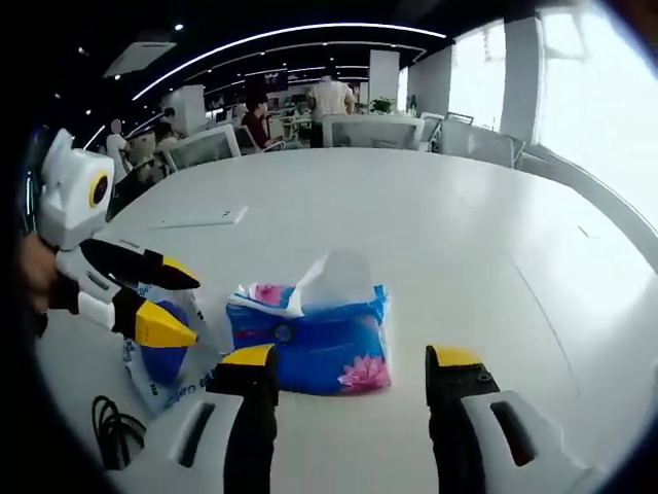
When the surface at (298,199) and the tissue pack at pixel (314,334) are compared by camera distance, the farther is the surface at (298,199).
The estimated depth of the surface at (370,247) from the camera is 12.2in.
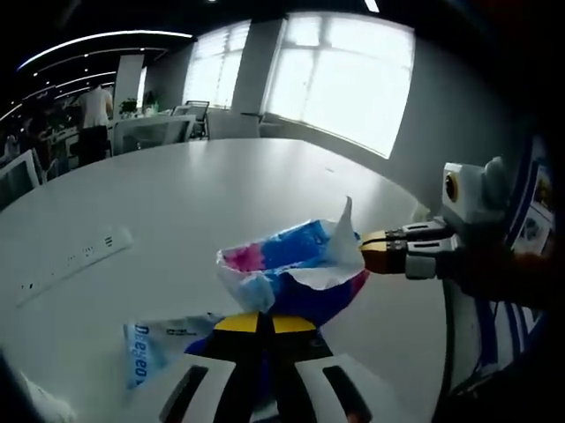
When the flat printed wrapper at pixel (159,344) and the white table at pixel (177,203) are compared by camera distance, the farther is the white table.
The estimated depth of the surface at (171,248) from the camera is 10.7in.
